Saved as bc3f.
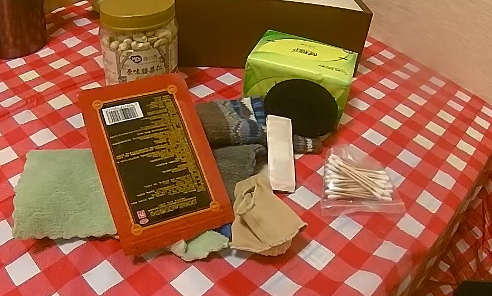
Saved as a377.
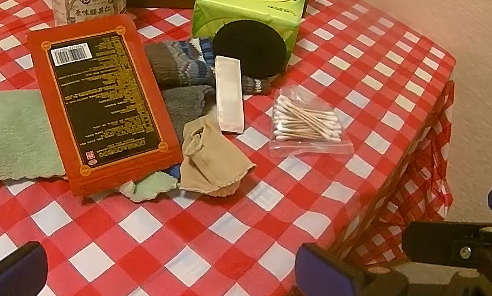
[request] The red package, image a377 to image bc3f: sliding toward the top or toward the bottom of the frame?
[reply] toward the bottom
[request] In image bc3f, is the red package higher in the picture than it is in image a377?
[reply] no
